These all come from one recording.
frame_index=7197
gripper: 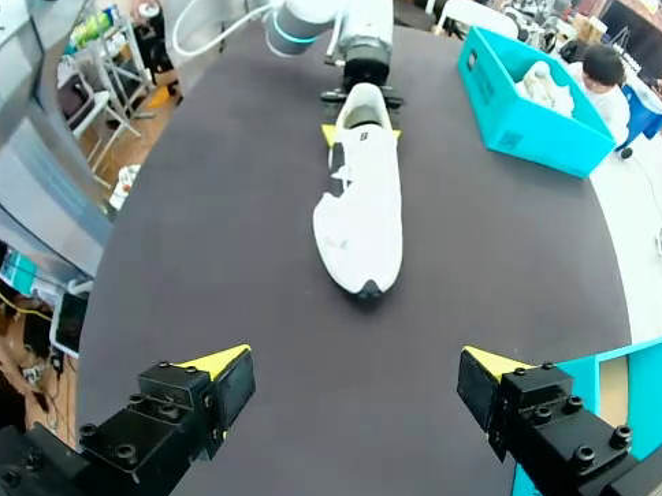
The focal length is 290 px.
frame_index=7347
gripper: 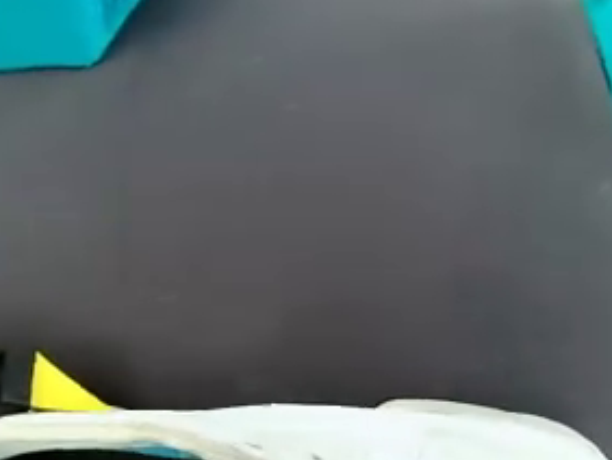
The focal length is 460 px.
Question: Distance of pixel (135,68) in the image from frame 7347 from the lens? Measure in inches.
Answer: 10.9 inches from the camera.

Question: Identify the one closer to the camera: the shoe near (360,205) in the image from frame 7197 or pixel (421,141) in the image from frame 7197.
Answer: That's the shoe near (360,205) in the image from frame 7197.

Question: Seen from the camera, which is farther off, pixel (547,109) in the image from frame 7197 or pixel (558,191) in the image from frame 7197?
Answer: Probably pixel (558,191) in the image from frame 7197.

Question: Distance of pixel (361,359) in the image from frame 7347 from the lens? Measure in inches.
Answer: Estimated at 8.3 inches.

